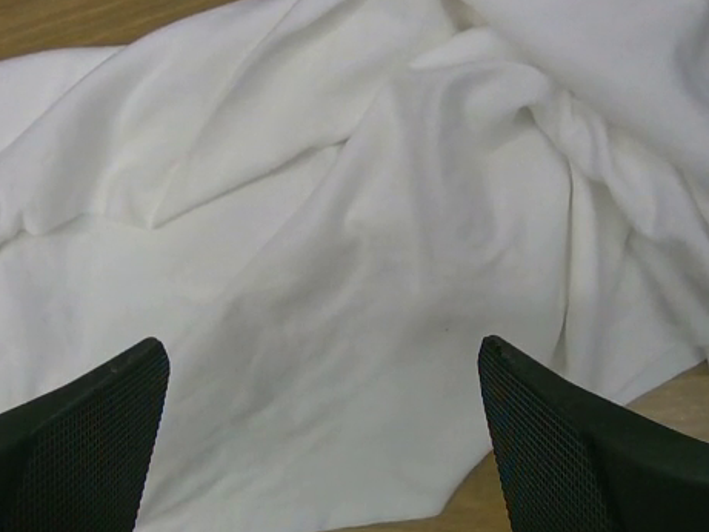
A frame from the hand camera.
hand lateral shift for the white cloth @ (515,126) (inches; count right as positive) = +3
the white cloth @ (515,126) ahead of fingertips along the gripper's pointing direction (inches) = 5
